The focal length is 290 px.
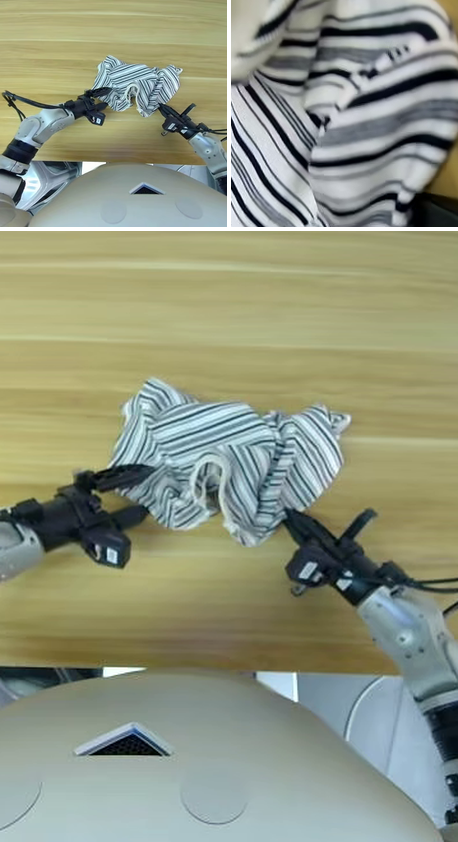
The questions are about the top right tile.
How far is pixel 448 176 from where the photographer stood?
0.304 ft

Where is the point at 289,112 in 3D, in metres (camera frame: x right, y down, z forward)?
(-0.024, 0.000, 0.127)

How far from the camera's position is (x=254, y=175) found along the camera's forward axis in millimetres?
144

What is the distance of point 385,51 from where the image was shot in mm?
102

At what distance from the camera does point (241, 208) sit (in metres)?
0.150

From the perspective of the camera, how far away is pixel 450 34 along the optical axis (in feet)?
0.299

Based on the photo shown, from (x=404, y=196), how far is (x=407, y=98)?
0.031 m

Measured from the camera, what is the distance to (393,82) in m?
0.095

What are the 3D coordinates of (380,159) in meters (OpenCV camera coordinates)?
(0.012, 0.016, 0.098)

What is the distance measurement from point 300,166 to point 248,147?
0.035 m

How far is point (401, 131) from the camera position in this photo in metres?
0.096

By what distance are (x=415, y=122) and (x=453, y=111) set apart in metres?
0.011

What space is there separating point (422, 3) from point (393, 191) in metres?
0.058

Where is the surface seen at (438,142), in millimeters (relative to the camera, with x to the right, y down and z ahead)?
(28, 9, 90)

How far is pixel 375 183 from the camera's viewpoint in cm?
9.9

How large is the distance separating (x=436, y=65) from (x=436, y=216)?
0.043 m

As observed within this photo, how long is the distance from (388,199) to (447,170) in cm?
2.1

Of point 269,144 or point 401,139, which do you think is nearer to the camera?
point 401,139

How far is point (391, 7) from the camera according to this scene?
0.330 feet

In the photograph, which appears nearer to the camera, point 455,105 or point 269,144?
point 455,105
